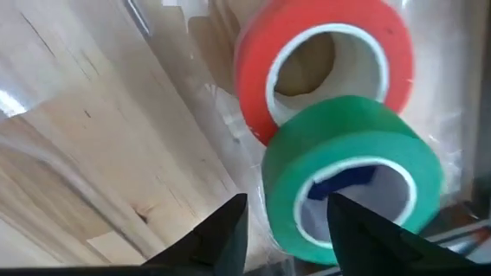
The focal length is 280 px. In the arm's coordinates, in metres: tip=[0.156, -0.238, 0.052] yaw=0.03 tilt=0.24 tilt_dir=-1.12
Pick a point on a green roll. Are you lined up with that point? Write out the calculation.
Green roll: at (351, 176)
Where the gripper would land: (291, 203)
Gap right in the image ≈ 0.023 m
Gap up in the image ≈ 0.010 m
Image right, in the arm's axes = (cos(yaw), sin(yaw)) = (cos(0.03), sin(0.03)) = (1.000, 0.030)
Image up, in the arm's axes = (-sin(yaw), cos(yaw)) = (-0.030, 1.000)
Move = gap right × image right + gap up × image up = 0.023 × (1.000, 0.030) + 0.010 × (-0.030, 1.000) = (0.023, 0.011) m
Goal = tip + move = (0.156, -0.238) + (0.023, 0.011) = (0.179, -0.227) m
Distance to move = √(0.023² + 0.011²) = 0.025 m
Lined up (within 0.02 m)? 0.025 ≥ 0.02, so no
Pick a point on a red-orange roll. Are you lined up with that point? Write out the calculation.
Red-orange roll: at (330, 52)
Where the gripper would land: (291, 203)
Gap right in the image ≈ 0.027 m
Gap up in the image ≈ 0.044 m
Image right, in the arm's axes = (cos(yaw), sin(yaw)) = (cos(0.03), sin(0.03)) = (1.000, 0.030)
Image up, in the arm's axes = (-sin(yaw), cos(yaw)) = (-0.030, 1.000)
Move = gap right × image right + gap up × image up = 0.027 × (1.000, 0.030) + 0.044 × (-0.030, 1.000) = (0.026, 0.045) m
Goal = tip + move = (0.156, -0.238) + (0.026, 0.045) = (0.182, -0.193) m
Distance to move = √(0.026² + 0.045²) = 0.052 m
Lined up (within 0.02 m)? 0.052 ≥ 0.02, so no
